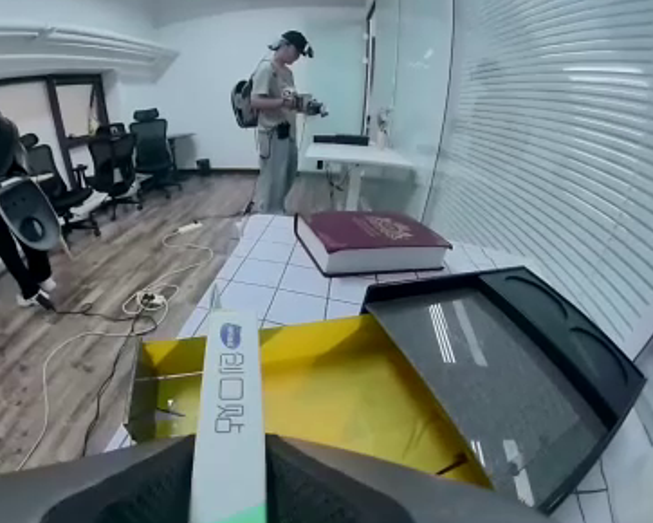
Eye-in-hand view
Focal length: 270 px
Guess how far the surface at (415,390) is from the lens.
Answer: Roughly 24.1cm.
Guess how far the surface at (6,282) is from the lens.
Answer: Roughly 127.1cm.
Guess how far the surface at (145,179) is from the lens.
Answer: Roughly 330.1cm.
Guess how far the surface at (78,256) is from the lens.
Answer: Roughly 172.5cm.
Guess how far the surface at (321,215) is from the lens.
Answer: Roughly 49.1cm.
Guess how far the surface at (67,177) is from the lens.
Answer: Roughly 229.8cm.
